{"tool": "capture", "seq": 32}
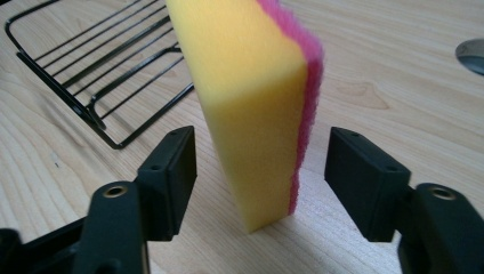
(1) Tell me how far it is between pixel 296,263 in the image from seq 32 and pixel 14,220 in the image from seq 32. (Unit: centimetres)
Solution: Looks like 18.0 centimetres.
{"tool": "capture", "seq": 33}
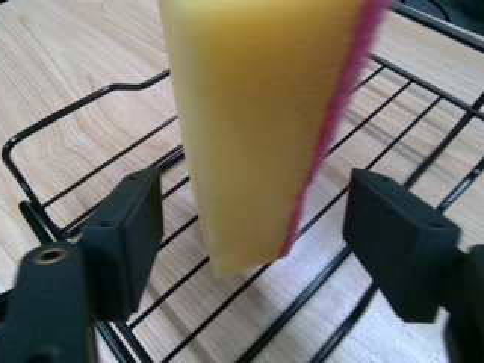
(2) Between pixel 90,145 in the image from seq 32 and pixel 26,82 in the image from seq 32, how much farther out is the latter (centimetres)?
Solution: Roughly 5.7 centimetres.
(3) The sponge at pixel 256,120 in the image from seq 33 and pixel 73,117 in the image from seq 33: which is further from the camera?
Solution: That's pixel 73,117 in the image from seq 33.
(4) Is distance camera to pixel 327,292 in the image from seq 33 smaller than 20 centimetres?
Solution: Yes
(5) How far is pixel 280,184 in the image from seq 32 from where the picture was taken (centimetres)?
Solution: I'd estimate 10.5 centimetres.
